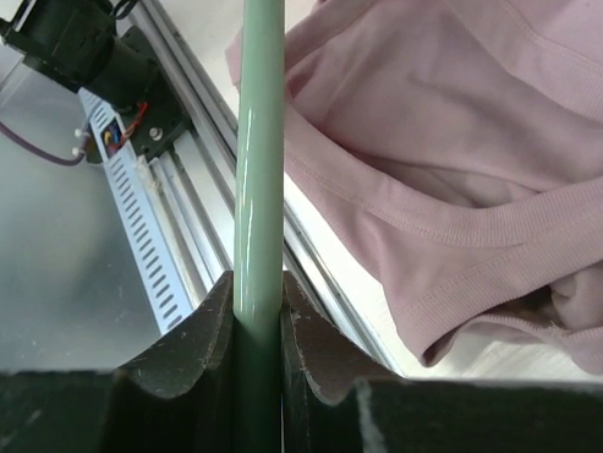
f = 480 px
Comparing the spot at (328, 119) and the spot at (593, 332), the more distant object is the spot at (328, 119).
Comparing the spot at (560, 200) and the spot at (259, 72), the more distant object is the spot at (560, 200).
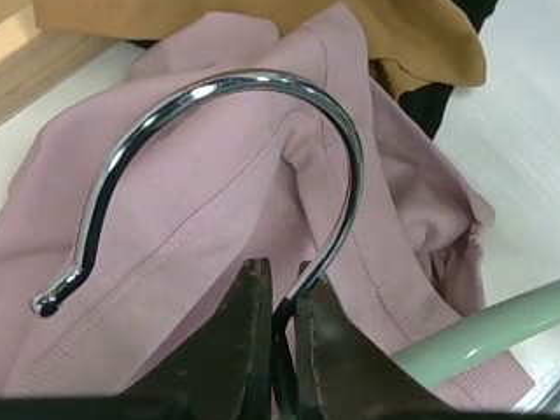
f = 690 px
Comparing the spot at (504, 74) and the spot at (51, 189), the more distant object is the spot at (504, 74).
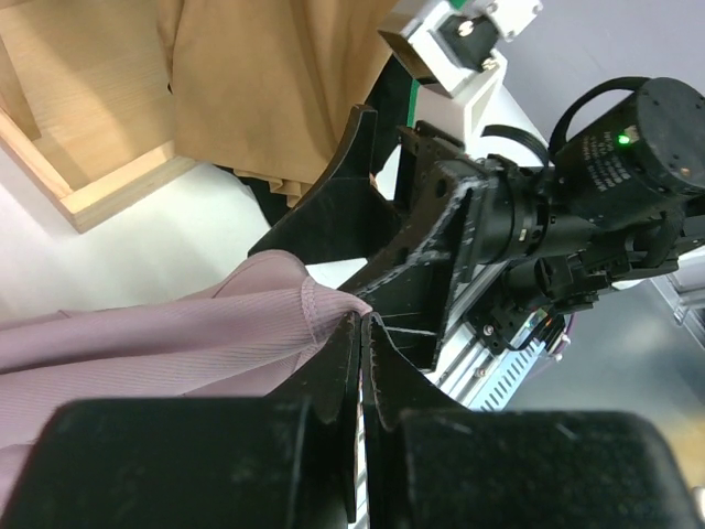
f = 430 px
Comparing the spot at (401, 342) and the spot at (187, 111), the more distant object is the spot at (187, 111).
